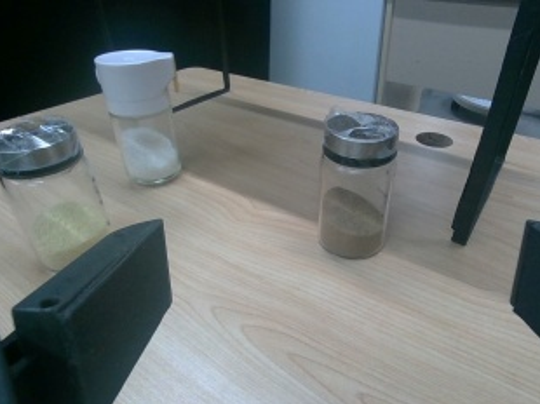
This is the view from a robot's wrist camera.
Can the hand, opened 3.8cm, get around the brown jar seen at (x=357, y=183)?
No

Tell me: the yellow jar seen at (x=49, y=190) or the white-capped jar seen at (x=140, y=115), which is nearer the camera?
The yellow jar is nearer.

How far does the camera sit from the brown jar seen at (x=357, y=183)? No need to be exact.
Its depth is about 30cm.

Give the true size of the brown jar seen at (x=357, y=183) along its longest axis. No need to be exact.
Estimated 13cm.

